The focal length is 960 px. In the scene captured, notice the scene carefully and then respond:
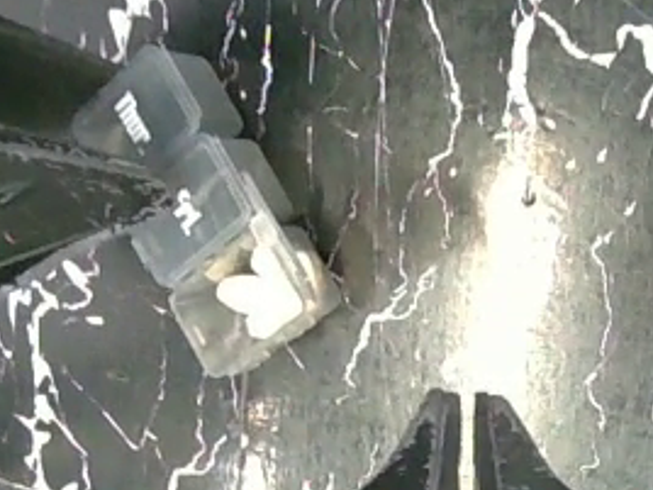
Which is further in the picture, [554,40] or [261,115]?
[261,115]

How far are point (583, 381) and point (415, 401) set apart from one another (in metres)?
0.048

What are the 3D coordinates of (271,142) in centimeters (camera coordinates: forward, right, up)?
(27.4, -1.4, 2.9)

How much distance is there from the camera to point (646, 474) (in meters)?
0.223

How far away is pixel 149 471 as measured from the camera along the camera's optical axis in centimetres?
31.0

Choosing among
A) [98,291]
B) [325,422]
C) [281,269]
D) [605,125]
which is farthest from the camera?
[98,291]

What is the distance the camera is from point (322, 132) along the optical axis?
26.5 cm

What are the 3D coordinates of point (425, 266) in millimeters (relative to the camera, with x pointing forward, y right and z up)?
(252, 26, -6)

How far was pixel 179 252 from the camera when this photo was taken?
0.265 m

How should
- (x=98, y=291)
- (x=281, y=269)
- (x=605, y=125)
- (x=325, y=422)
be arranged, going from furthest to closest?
1. (x=98, y=291)
2. (x=325, y=422)
3. (x=281, y=269)
4. (x=605, y=125)

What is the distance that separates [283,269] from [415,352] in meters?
0.041

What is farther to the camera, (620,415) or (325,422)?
(325,422)

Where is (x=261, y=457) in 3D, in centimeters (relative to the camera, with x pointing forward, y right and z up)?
(28.6, -1.8, -6.2)

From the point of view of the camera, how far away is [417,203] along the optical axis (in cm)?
25.1

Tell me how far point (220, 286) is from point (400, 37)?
0.267ft

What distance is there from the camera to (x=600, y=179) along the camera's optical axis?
0.734 feet

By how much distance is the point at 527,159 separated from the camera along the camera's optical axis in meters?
0.233

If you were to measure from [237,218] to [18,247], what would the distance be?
0.054m

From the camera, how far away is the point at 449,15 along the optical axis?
0.792 ft

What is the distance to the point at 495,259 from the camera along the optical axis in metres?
0.240

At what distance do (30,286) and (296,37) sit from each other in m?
0.129

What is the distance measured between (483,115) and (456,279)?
4.3cm
